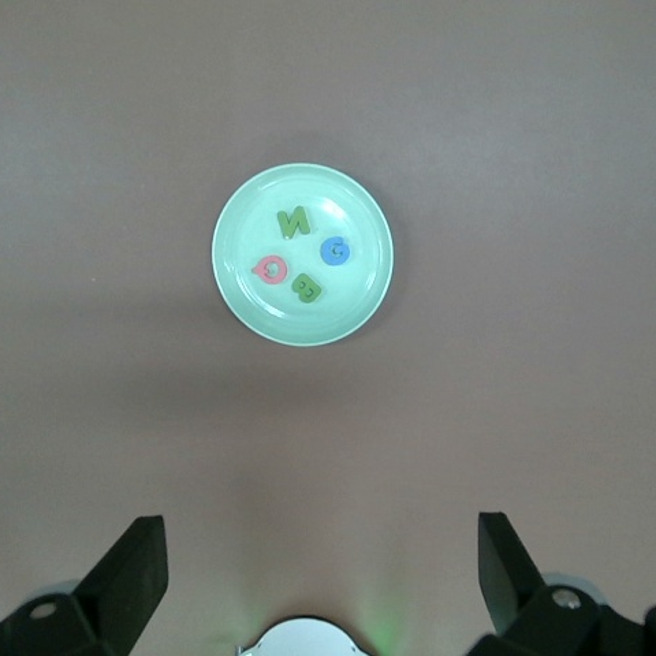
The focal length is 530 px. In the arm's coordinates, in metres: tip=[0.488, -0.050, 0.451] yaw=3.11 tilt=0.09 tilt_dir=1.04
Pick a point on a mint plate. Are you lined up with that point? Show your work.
Mint plate: pixel (358, 294)
Spot straight below the gripper: (360, 308)
Offset right in the picture ≈ -0.002 m
Offset up in the picture ≈ 0.014 m
Picture right, in the arm's axes = (cos(yaw), sin(yaw)) = (cos(3.11), sin(3.11)) = (-1.000, 0.032)
Picture up, in the arm's axes = (-sin(yaw), cos(yaw)) = (-0.032, -1.000)
Move = offset right × picture right + offset up × picture up = -0.002 × (-1.000, 0.032) + 0.014 × (-0.032, -1.000) = (0.002, -0.014) m
Goal = tip + move = (0.488, -0.050) + (0.002, -0.014) = (0.490, -0.064) m
Length of the move = √(0.002² + (-0.014)²) = 0.014 m
Lined up (within 0.02 m)? 0.014 < 0.02, so yes
